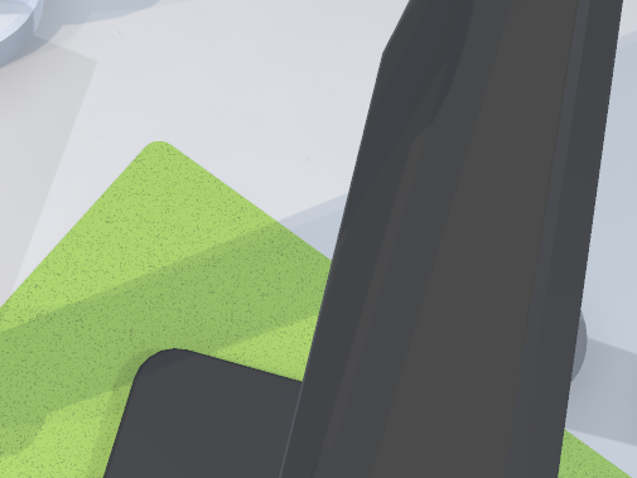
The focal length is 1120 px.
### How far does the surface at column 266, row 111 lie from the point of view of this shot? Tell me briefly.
The depth is 30.0 inches.

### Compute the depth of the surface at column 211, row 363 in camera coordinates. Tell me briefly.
Close to 26.8 inches.

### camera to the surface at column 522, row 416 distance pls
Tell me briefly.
The depth is 8.5 inches.

